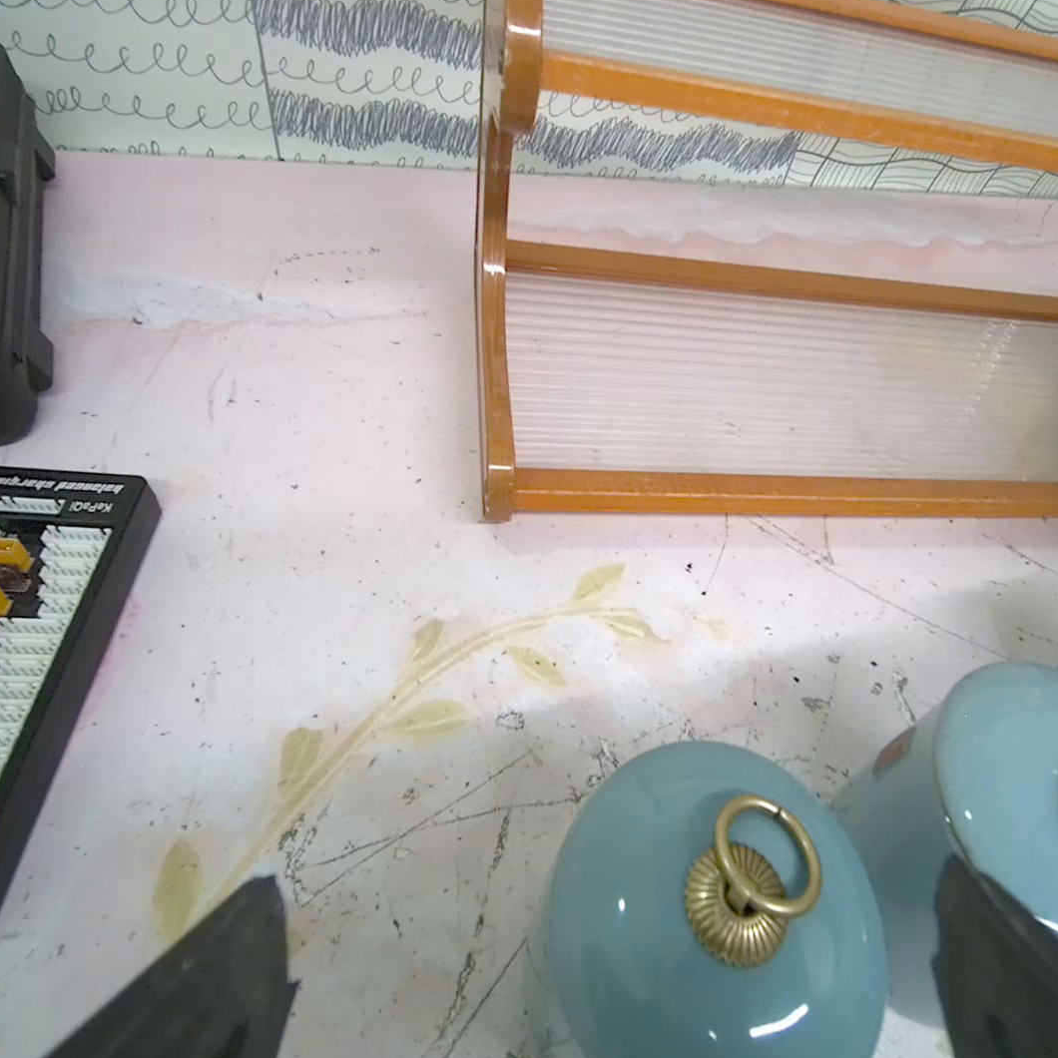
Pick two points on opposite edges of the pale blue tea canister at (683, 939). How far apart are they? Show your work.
Actual size ~ 7.4 cm
Opposite edges: (541, 907), (885, 985)
Size in pixels = sqrt((885 - 541)**2 + (985 - 907)**2) = 353 px
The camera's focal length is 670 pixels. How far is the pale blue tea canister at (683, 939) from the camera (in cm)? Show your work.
Depth = focal length * actual size / size in pixels = 670 * 7.4 / 353 = 14.0 cm
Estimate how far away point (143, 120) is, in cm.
42.7
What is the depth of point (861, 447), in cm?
37.4
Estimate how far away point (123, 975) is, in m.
0.182
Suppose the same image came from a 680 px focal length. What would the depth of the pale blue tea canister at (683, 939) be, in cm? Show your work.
Depth = focal length * actual size / size in pixels = 680 * 7.4 / 353 = 14.3 cm
